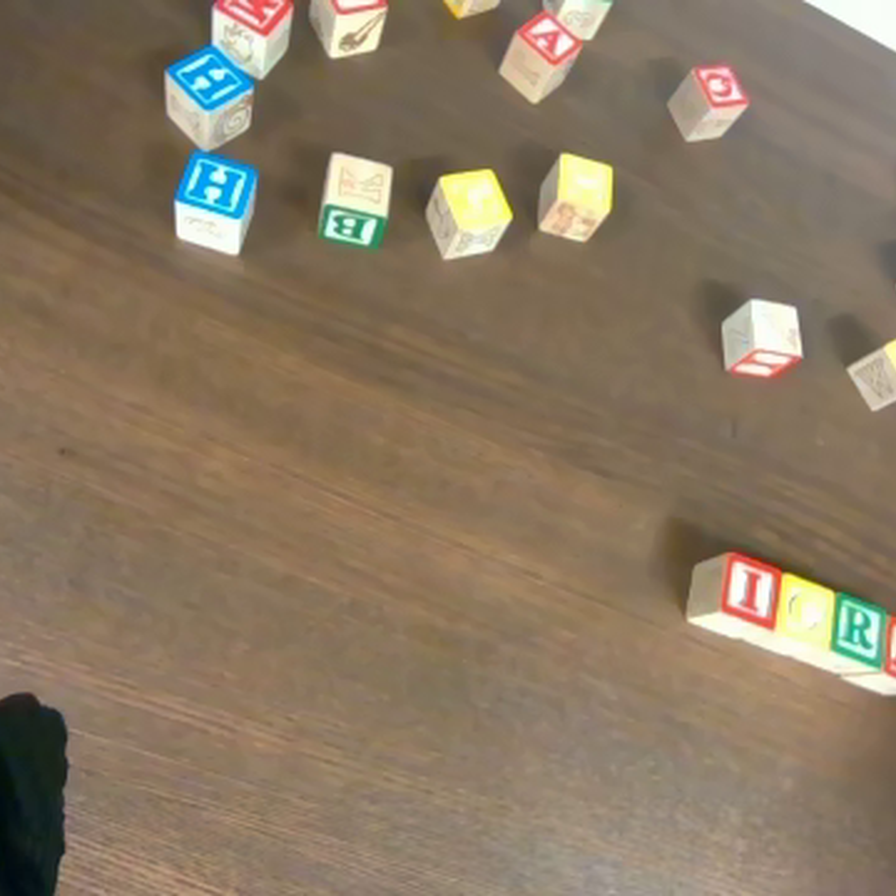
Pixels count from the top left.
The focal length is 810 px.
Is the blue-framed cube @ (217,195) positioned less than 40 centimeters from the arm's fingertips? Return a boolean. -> true
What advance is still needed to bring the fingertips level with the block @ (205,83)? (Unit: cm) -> 34.4 centimeters.
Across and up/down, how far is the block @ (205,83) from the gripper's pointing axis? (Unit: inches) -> Shift 4.8 inches left and 2.4 inches up.
